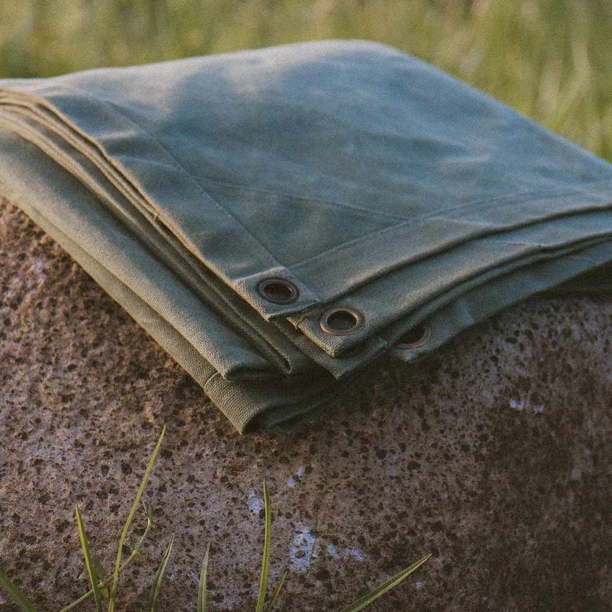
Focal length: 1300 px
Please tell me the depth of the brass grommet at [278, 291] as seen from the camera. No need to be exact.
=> roughly 67 cm
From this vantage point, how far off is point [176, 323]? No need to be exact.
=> roughly 66 cm
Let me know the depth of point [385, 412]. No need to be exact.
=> roughly 68 cm
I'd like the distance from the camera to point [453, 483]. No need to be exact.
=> roughly 68 cm
